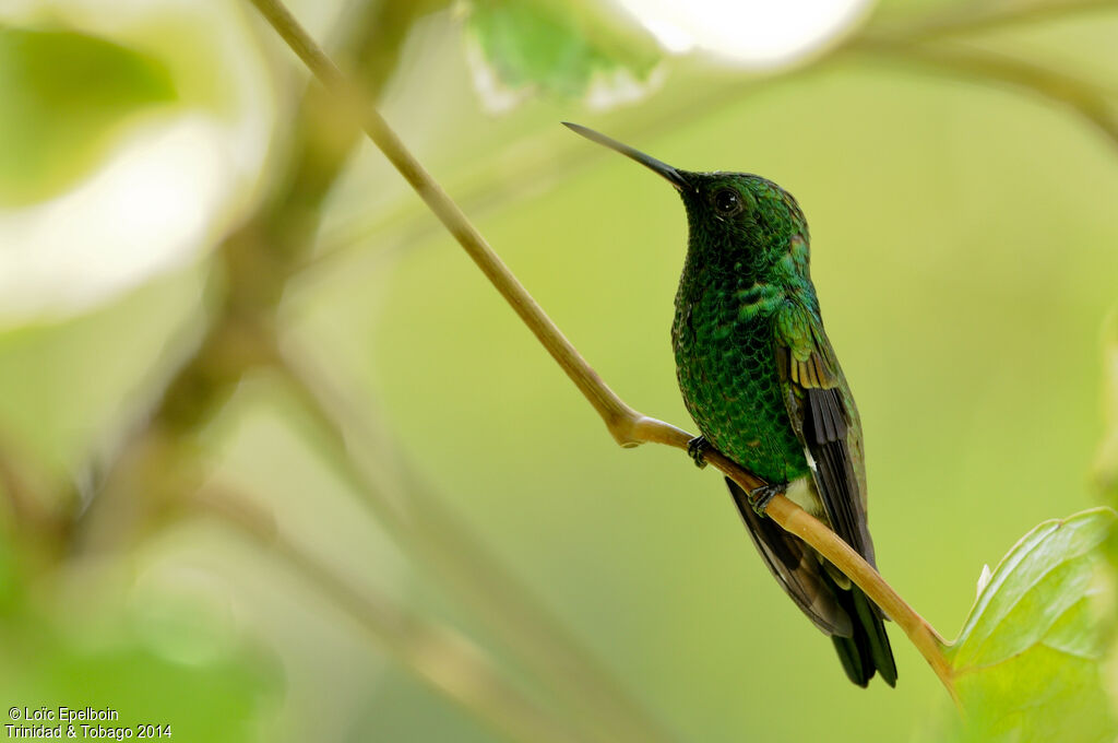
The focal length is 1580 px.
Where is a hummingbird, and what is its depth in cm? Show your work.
Pixel: (774, 390)
Edge pixels: (702, 176), (864, 686)
Size in pixels = sqrt((864 - 702)**2 + (686 - 176)**2) = 535 px
Real size ~ 7.2 cm
Depth = focal length * real size / size in pixels = 1580 * 7.2 / 535 = 21.3 cm
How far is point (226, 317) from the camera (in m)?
0.233
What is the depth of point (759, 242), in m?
0.217
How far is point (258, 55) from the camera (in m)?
0.238
